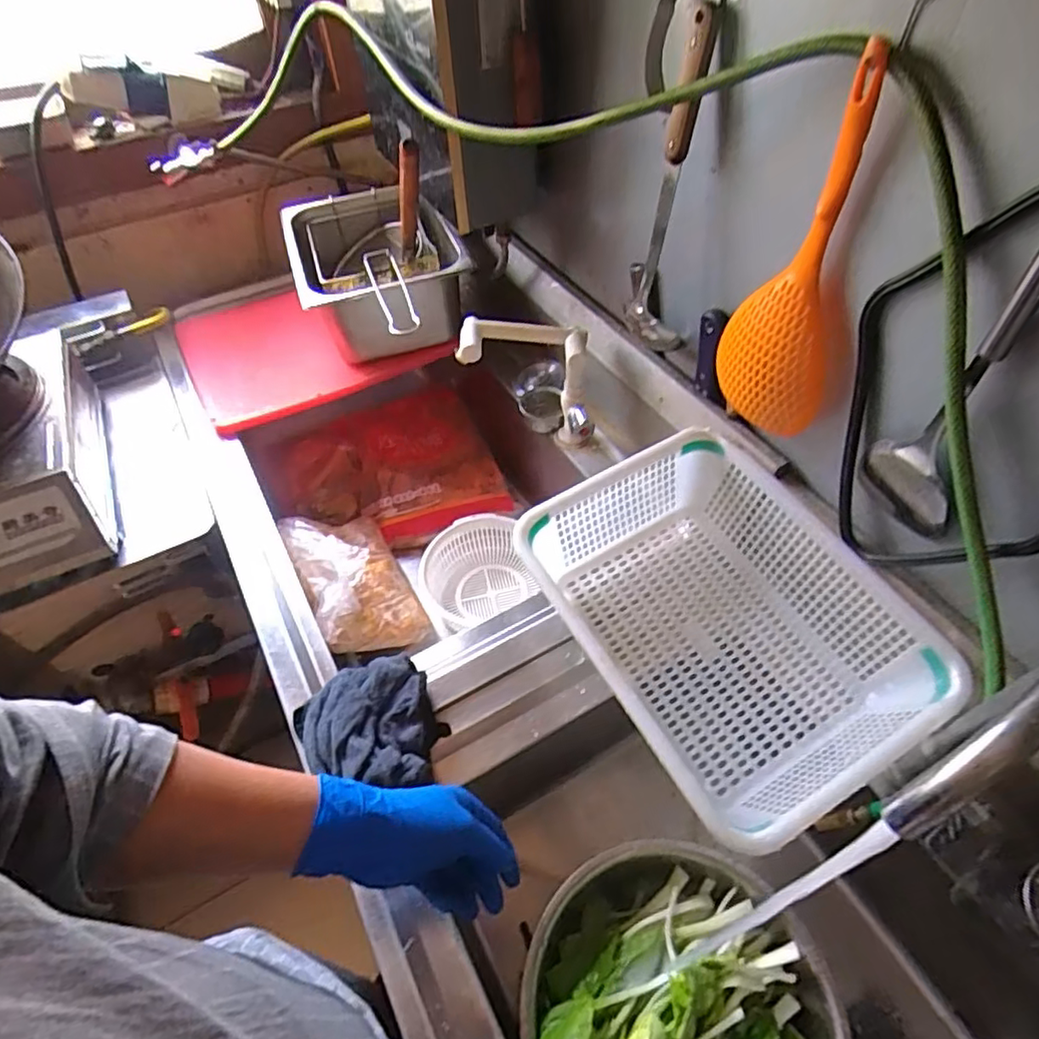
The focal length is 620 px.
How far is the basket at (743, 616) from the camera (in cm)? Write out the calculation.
Opposite edges: (620, 461), (863, 788)
Real size ≈ 42.7 cm
Size in the image = √((863 − 620)² + (788 − 461)²) = 407 px
Distance from the camera = focal length × real size ÷ size in the image = 620 × 42.7 ÷ 407 = 65.0 cm
